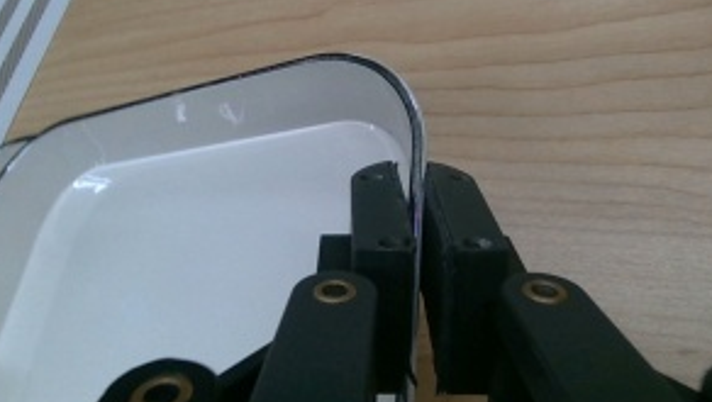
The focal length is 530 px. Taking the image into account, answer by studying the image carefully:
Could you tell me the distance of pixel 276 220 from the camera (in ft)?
0.527

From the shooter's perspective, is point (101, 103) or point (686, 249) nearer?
point (686, 249)

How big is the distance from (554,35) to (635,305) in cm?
8.3

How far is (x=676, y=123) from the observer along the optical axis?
0.136m

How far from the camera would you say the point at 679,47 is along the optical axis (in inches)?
5.68

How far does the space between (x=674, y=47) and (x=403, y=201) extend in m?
0.105

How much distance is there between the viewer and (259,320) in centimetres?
14.2

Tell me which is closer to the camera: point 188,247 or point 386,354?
point 386,354

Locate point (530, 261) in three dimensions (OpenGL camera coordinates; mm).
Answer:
(44, -15, -134)

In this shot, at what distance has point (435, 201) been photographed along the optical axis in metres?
0.091

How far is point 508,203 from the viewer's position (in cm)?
14.2

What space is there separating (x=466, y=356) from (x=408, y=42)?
0.404 feet

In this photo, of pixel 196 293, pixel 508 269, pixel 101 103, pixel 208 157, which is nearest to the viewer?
pixel 508 269

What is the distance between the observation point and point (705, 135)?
13.2 cm

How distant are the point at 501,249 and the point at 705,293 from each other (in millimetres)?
74

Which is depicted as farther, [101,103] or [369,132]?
[101,103]

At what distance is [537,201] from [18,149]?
0.171m

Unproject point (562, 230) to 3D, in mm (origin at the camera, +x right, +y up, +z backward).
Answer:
(53, -7, -135)

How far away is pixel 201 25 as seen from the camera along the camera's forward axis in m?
0.213

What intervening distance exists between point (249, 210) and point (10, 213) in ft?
0.291

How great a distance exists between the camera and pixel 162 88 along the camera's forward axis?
0.205 meters

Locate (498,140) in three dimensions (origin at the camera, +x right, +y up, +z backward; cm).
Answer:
(4.1, 1.8, -15.0)

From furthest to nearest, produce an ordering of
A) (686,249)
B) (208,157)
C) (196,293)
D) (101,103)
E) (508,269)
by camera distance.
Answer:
1. (101,103)
2. (208,157)
3. (196,293)
4. (686,249)
5. (508,269)
